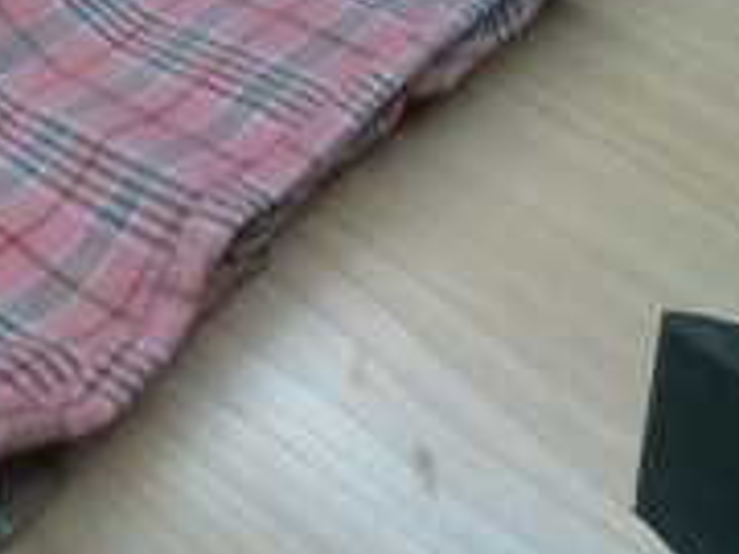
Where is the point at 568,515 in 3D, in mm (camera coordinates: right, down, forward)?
(39, 49, 189)

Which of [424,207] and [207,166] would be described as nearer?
[207,166]

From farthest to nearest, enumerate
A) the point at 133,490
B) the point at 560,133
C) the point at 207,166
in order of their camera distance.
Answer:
the point at 560,133 → the point at 207,166 → the point at 133,490

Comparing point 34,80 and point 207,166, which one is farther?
point 34,80

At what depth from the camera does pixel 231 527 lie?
17.0cm

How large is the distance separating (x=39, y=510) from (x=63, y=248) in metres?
0.06

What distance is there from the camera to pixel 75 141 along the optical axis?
0.20m

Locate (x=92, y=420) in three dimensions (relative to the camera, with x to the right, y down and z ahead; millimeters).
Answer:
(-52, 27, 159)

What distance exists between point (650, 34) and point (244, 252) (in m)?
0.17

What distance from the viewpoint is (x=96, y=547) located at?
163 millimetres

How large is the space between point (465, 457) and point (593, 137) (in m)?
0.11

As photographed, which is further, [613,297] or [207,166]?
[613,297]

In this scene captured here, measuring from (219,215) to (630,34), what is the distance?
0.17 m

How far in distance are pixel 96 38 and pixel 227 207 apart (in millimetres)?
81

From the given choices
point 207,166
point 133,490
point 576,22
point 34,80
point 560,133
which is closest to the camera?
point 133,490

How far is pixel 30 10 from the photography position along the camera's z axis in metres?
0.23

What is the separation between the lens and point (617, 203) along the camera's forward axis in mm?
246

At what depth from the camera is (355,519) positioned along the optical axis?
6.96 inches

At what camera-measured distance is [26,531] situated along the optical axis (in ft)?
0.53

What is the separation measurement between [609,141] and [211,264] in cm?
13.2

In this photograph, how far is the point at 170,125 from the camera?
20.7cm

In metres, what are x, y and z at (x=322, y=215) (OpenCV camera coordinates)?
(-0.013, -0.015, 0.226)

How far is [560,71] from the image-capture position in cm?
27.9
